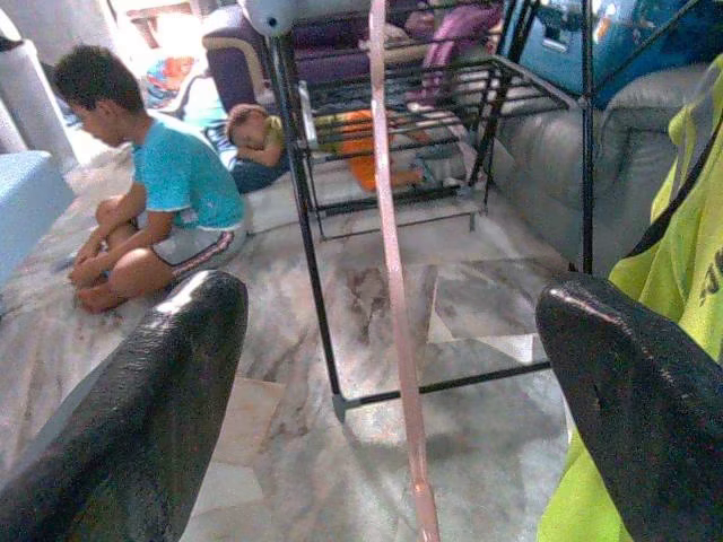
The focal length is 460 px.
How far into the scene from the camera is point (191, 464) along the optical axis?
7.4 centimetres

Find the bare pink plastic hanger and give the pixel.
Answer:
(390, 226)

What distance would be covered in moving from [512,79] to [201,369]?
4.174 ft

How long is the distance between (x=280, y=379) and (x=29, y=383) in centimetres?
61.0

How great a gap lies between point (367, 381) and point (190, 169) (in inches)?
28.06

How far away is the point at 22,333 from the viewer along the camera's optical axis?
1219 millimetres

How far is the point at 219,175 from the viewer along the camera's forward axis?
1289 millimetres

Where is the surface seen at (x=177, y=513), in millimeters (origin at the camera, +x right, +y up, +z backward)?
(-29, -38, -70)

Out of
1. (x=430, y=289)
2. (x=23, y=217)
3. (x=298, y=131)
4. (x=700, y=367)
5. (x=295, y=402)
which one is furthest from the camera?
(x=430, y=289)

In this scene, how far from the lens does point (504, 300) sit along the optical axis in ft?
3.89

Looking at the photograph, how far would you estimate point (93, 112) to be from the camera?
3.663ft

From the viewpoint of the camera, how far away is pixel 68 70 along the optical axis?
42.56 inches

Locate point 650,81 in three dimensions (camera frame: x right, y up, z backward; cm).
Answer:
(52.6, 34.8, -85.1)

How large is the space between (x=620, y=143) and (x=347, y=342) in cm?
72.7

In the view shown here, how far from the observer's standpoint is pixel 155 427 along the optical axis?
0.06 m

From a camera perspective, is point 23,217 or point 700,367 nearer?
point 700,367

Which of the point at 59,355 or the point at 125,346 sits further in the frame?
the point at 59,355

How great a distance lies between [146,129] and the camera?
1.19 meters
